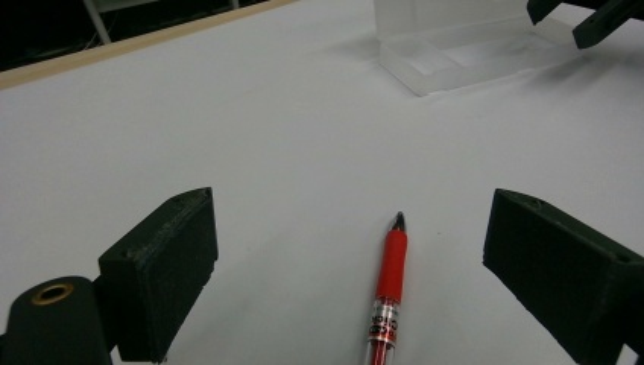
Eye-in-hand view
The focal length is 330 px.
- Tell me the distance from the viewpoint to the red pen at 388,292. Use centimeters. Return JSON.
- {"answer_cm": 15.6}
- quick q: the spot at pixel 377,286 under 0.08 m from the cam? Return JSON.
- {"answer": false}
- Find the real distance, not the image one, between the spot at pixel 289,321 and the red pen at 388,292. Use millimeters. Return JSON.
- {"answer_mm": 49}
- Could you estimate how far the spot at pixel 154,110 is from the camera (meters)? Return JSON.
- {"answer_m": 0.282}
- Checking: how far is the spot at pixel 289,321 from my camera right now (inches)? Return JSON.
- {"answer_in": 6.1}
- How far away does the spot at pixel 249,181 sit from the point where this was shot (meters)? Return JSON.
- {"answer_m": 0.220}
